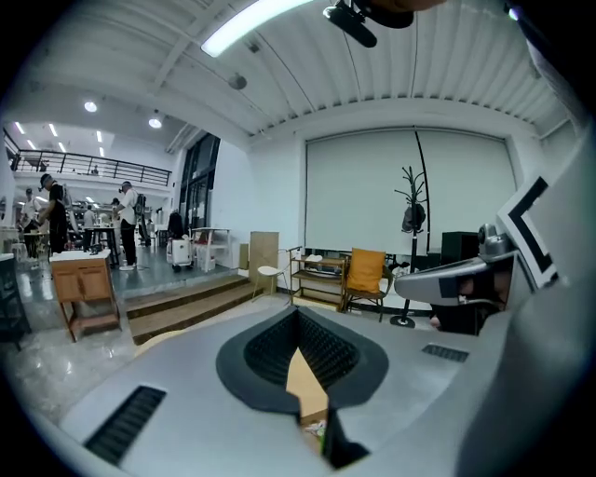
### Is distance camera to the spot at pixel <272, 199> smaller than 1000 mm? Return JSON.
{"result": false}

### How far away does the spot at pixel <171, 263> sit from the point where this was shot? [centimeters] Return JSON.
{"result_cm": 234.0}

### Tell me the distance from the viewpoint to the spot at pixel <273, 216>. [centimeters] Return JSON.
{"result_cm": 230.0}

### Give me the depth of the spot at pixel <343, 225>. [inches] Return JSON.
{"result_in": 78.2}

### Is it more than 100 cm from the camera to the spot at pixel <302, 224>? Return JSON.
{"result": true}

